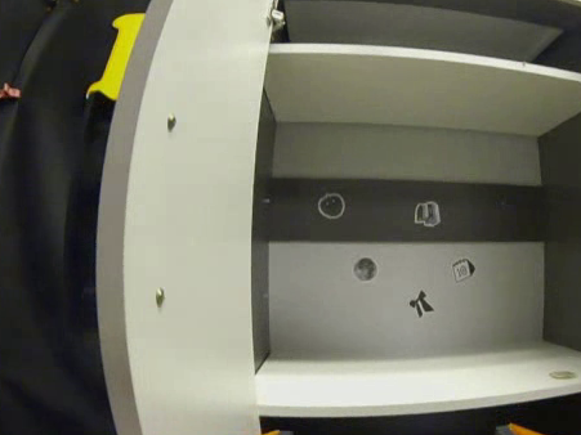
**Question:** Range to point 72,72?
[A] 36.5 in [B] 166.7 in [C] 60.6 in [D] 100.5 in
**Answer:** A

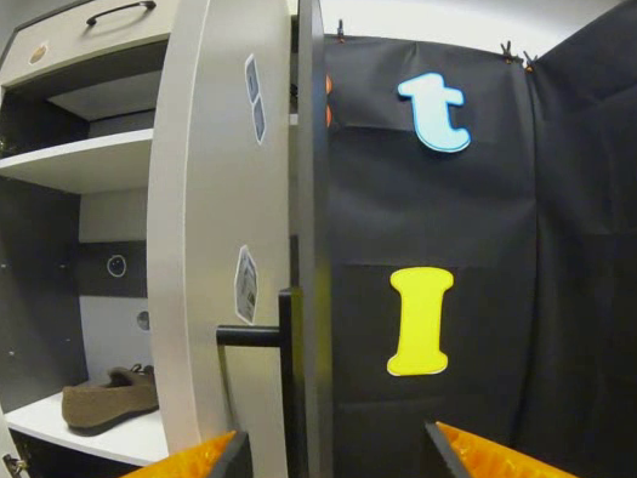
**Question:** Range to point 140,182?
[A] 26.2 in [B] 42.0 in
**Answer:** A

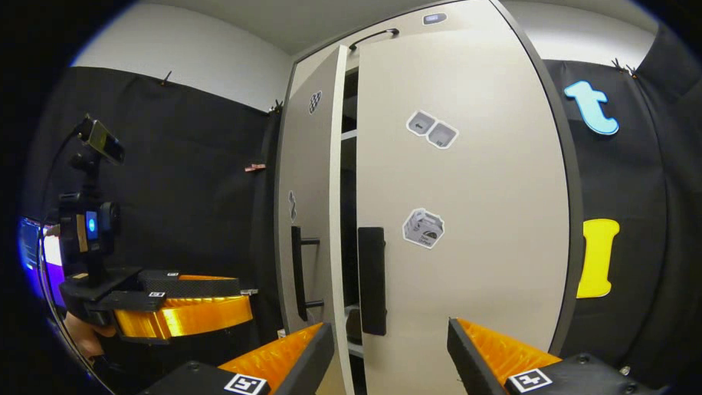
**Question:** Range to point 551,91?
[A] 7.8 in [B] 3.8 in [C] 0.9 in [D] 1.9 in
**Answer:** A

